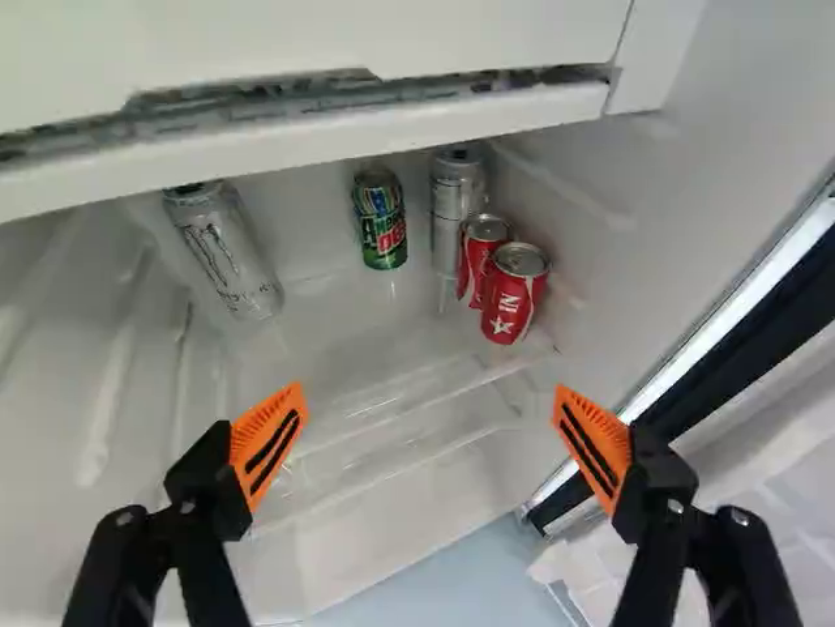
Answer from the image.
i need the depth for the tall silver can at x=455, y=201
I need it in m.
The camera is separated from the tall silver can at x=455, y=201 by 0.348 m.
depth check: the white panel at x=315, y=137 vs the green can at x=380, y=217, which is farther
Of the white panel at x=315, y=137 and the green can at x=380, y=217, the one sitting further away is the green can.
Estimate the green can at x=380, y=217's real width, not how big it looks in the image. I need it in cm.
Side to side, the width of the green can at x=380, y=217 is about 6.1 cm.
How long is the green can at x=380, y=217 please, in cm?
The maximum extent of the green can at x=380, y=217 is roughly 12.6 cm.
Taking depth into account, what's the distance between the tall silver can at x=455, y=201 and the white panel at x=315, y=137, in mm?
Taking depth into account, the tall silver can at x=455, y=201 and the white panel at x=315, y=137 are 242 mm apart.
